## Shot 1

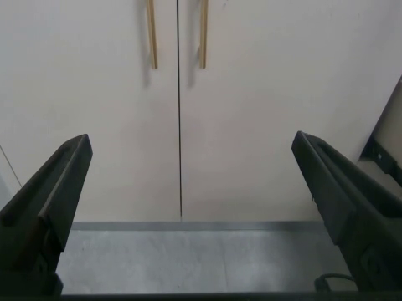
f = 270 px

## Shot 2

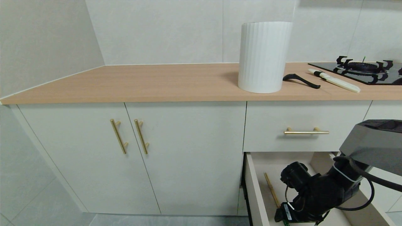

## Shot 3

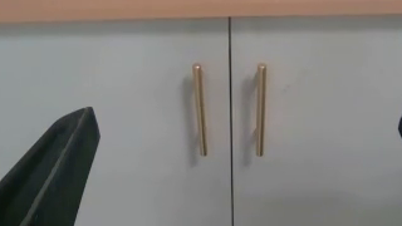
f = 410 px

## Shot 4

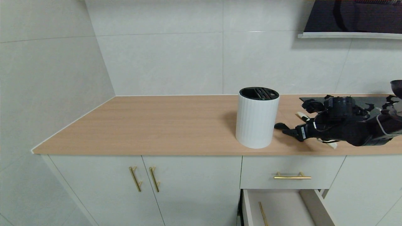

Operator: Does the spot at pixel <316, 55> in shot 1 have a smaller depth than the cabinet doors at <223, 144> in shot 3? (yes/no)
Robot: Yes.
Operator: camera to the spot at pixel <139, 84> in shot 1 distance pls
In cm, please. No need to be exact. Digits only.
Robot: 49
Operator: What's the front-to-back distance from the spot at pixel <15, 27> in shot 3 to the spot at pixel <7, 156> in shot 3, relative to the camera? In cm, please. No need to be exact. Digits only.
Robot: 12
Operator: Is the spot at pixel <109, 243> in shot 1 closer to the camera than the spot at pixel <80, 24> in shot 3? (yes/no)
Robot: No.
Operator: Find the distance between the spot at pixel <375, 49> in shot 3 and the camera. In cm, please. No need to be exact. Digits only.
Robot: 50
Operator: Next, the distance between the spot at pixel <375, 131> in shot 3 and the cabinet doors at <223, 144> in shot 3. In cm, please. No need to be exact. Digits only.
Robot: 22
